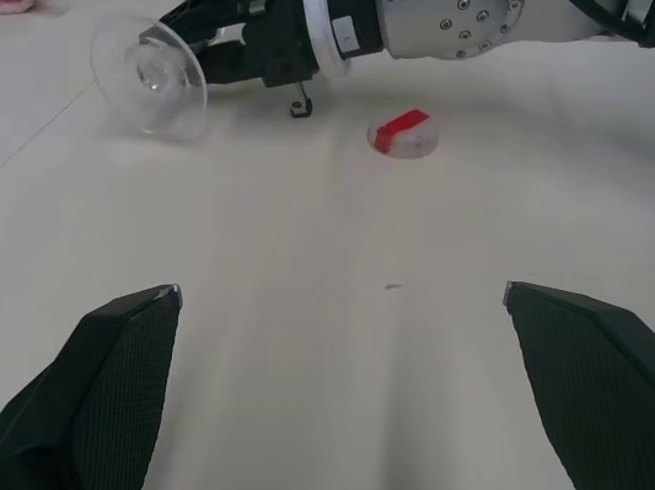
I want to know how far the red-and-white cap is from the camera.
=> 26.6 cm.
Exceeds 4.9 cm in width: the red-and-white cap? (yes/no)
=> No.
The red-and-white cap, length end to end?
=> 3.9 cm.
